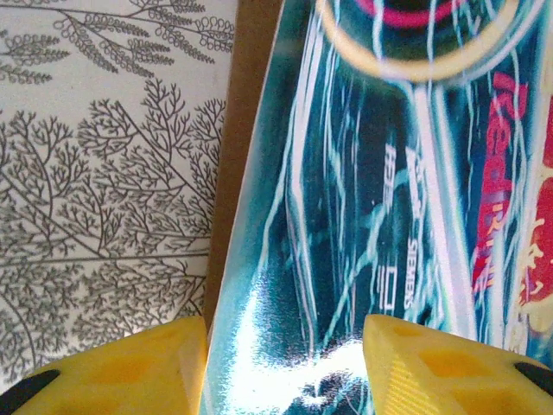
> Determine whether pixel [60, 26] or pixel [302, 392] is closer to the camera.
pixel [60, 26]
> I want to know how far pixel [302, 392] is from pixel [469, 94].
144mm
> What depth would a depth sensor at the camera report for pixel [469, 94]?
147mm
> So how far away from us is pixel [174, 162] in this picture?
101mm
